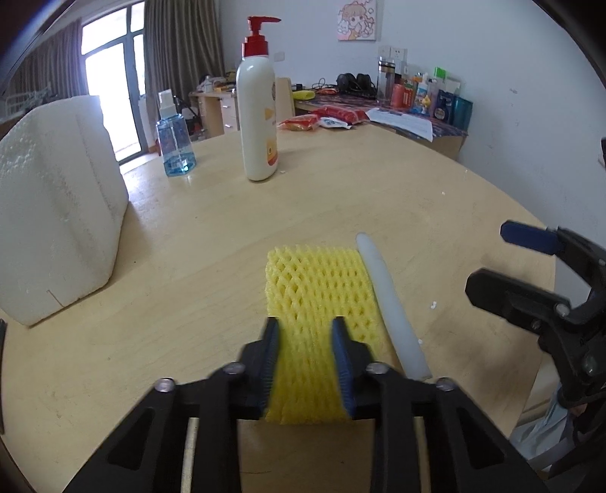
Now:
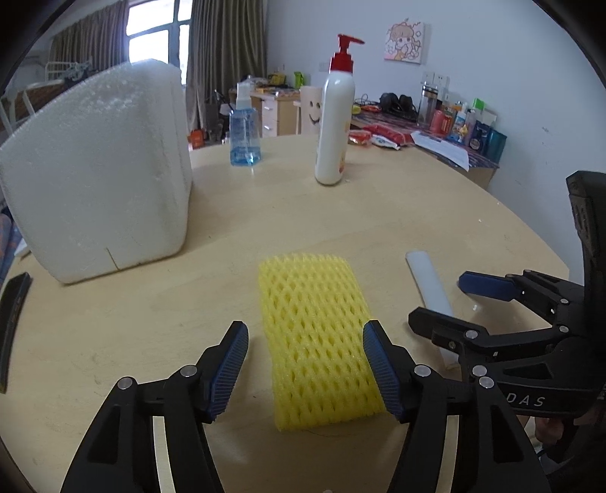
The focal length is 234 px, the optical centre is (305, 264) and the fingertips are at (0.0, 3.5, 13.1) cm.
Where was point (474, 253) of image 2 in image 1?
[430, 228]
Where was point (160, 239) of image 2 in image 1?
[86, 275]
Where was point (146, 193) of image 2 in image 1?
[62, 236]
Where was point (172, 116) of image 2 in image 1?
[82, 150]
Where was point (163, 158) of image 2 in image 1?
[67, 199]
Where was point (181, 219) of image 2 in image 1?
[104, 250]
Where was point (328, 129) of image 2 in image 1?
[247, 121]
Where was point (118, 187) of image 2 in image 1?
[39, 235]
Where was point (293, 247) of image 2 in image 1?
[207, 262]
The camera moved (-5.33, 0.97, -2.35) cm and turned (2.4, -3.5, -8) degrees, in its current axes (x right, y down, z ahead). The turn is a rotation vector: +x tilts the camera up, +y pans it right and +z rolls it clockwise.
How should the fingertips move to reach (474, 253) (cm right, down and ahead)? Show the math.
In image 1: (430, 228)
Lens distortion: too large to triangulate
Depth: about 21.4 cm
Right of the camera: about 19.2 cm
Down from the camera: about -1.2 cm
Offset = (right, down, depth) - fingertips = (19.2, -1.2, 21.4) - (0.0, 3.5, 13.1) = (19.2, -4.7, 8.3) cm
Between the fingers? no
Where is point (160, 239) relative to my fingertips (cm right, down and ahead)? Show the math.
In image 1: (86, 275)
Lens distortion: too large to triangulate
Depth: about 16.2 cm
Right of the camera: about -11.7 cm
Down from the camera: about -2.0 cm
Offset = (right, down, depth) - fingertips = (-11.7, -2.0, 16.2) - (0.0, 3.5, 13.1) = (-11.7, -5.5, 3.1) cm
Between the fingers? no
